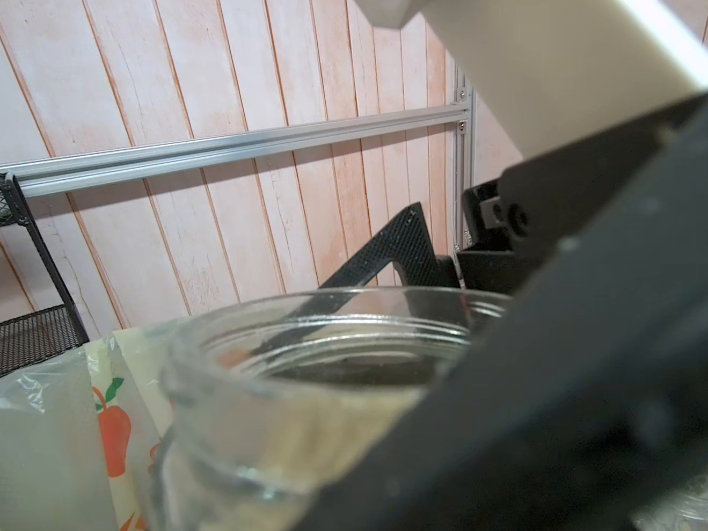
Input: Tell me if pixel (98, 183) is nearer to the camera than 19 centimetres. Reply YES or NO.
Output: NO.
Input: please estimate depth for pixel (427, 185)
Roughly is fine.
Output: 77 centimetres.
Input: Please identify which of pixel (257, 169) and pixel (23, 477) is nearest the camera.
Output: Pixel (23, 477).
